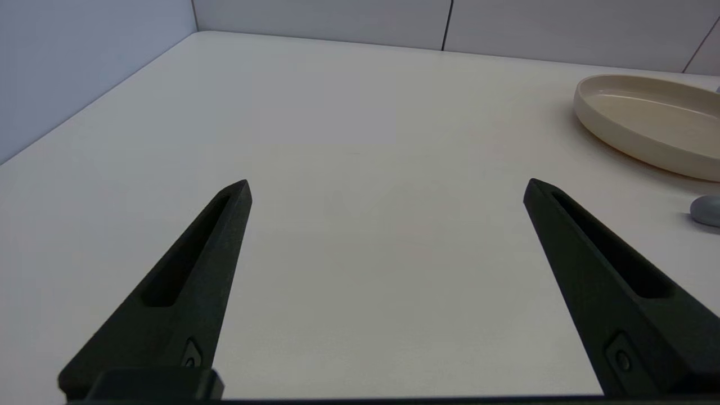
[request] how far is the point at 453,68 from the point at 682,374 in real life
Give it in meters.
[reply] Around 0.531 metres.
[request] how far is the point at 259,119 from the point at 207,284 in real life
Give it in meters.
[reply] Around 0.322 metres.
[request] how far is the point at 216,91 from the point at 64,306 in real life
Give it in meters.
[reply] Around 0.292 metres.
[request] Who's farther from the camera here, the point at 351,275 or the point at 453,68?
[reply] The point at 453,68.
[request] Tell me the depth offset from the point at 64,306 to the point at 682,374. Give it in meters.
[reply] Around -0.136 metres.
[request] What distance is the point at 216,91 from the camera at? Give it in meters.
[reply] Around 0.420 metres.
